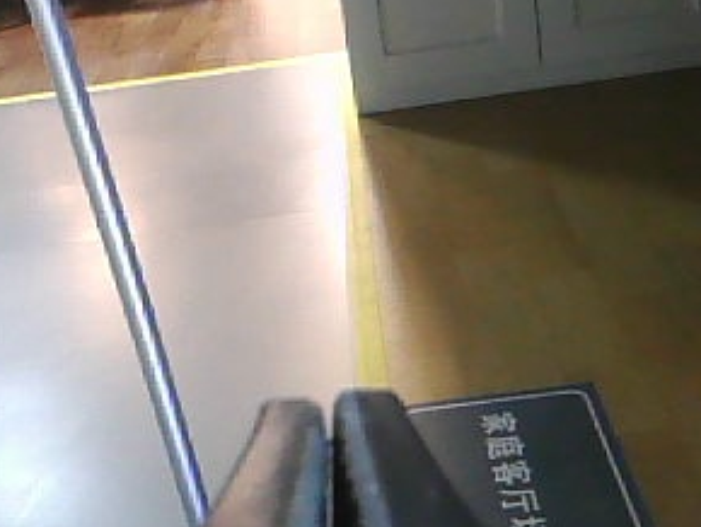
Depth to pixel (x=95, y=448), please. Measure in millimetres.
~1936 millimetres

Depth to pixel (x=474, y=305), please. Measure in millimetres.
~2049 millimetres

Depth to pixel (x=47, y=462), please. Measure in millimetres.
~1920 millimetres

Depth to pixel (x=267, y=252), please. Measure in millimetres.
~2391 millimetres

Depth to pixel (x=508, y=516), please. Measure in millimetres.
~1550 millimetres

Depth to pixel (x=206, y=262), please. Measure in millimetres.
~2398 millimetres

